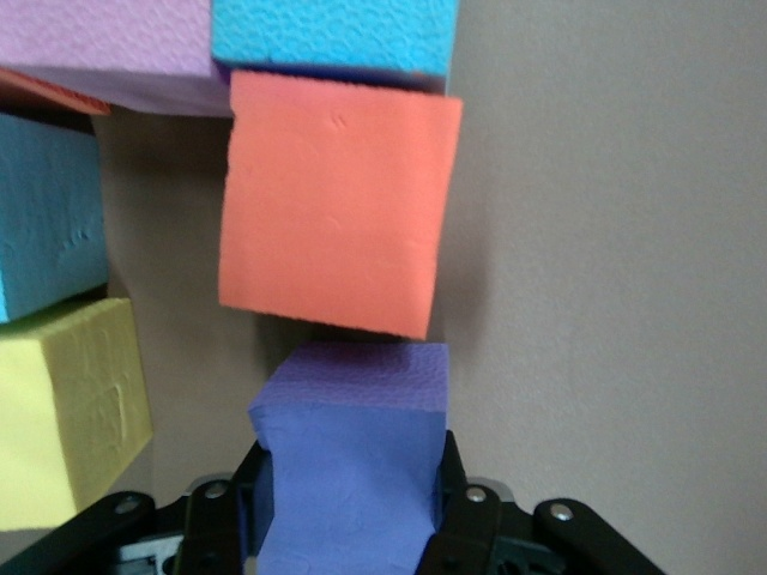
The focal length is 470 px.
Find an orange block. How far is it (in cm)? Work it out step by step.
Pixel: (342, 167)
Edges: (316, 319), (348, 84)
Span in pixels = sqrt((348 - 316)^2 + (319 - 84)^2) = 237 px
Real span ≈ 6.0 cm
Depth = focal length * real span / span in pixels = 470 * 6.0 / 237 = 11.9 cm
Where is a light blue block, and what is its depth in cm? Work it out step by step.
Pixel: (52, 215)
Edges: (53, 127), (53, 303)
Span in pixels = 303 - 127 = 176 px
Real span ≈ 5.8 cm
Depth = focal length * real span / span in pixels = 470 * 5.8 / 176 = 15.5 cm
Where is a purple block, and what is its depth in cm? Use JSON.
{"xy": [137, 54], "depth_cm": 11.3}
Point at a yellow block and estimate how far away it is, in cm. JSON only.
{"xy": [76, 422], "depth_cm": 14.9}
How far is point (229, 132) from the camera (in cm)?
17.4
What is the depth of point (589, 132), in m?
0.162
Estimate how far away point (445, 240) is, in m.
0.175
